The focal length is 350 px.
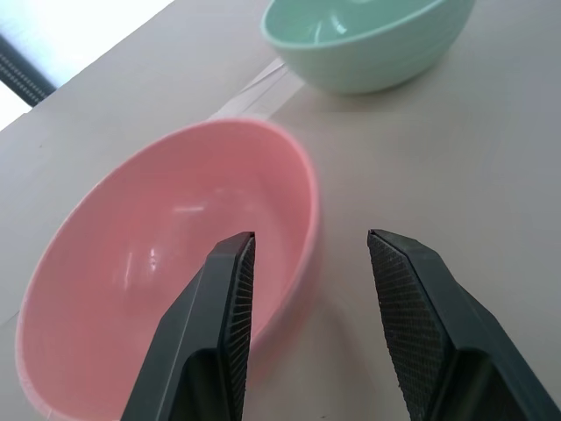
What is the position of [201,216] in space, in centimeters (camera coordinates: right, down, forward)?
(-4.8, 0.2, 21.1)

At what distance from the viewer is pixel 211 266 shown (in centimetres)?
7.5

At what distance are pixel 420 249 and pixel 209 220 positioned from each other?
14.9 centimetres

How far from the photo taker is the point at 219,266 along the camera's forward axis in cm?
7.5

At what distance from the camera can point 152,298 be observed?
193 millimetres

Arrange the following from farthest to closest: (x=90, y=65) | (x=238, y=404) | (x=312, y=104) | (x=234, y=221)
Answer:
(x=90, y=65) > (x=312, y=104) > (x=234, y=221) > (x=238, y=404)

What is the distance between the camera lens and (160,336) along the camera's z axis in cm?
6.2

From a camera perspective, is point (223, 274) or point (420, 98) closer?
point (223, 274)

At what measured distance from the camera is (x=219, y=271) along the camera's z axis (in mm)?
74

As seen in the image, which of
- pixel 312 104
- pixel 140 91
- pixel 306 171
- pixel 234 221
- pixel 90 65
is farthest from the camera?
pixel 90 65

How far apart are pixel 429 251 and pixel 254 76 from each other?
0.286 meters

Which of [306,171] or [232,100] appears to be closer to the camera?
[306,171]

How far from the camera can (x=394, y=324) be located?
0.276ft

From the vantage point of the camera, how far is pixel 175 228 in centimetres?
21.3

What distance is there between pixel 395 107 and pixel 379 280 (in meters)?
0.152

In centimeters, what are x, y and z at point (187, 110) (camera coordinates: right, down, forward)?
(-9.2, -10.0, 33.8)

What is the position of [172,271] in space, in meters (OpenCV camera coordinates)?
(-0.063, 0.034, 0.200)

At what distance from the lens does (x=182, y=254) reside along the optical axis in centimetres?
20.3

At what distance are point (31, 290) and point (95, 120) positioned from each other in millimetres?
325

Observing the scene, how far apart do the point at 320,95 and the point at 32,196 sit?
0.327 m

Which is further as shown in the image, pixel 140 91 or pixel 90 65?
pixel 90 65

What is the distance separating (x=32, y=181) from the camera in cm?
39.7

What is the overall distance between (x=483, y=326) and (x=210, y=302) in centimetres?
5.0
